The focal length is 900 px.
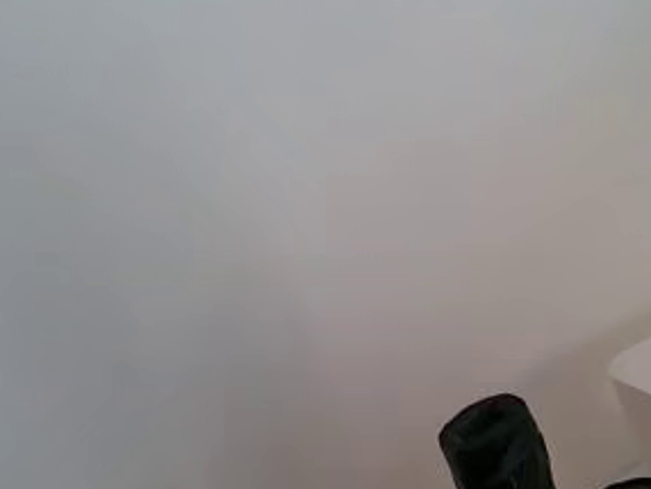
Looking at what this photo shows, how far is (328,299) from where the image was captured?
1.732 ft

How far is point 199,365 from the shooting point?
50.6 cm

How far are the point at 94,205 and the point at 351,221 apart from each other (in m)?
0.139

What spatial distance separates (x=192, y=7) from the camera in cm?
49.1

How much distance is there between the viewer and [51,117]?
0.473 metres

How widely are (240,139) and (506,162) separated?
0.167 metres

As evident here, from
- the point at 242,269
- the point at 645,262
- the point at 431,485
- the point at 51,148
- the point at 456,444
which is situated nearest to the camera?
the point at 456,444

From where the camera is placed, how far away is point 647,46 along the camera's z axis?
0.587 metres

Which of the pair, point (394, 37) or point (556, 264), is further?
point (556, 264)

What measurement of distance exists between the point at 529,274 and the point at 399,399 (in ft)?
0.386

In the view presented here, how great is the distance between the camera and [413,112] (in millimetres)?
536

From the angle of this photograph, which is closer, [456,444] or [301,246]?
[456,444]

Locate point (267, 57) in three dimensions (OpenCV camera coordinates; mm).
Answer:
(-29, -99, 506)

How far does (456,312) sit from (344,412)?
93mm

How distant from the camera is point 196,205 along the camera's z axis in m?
0.499

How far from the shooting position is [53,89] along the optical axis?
0.473m

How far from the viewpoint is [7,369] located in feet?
1.553

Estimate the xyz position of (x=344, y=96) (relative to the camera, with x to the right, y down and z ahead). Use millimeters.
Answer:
(12, -82, 522)

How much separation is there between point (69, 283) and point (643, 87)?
37.8 centimetres

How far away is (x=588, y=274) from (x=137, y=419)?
30.0 centimetres

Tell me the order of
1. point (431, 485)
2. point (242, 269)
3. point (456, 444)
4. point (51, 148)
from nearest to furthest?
1. point (456, 444)
2. point (51, 148)
3. point (242, 269)
4. point (431, 485)

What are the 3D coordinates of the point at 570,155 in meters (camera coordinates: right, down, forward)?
(0.158, -0.058, 0.574)
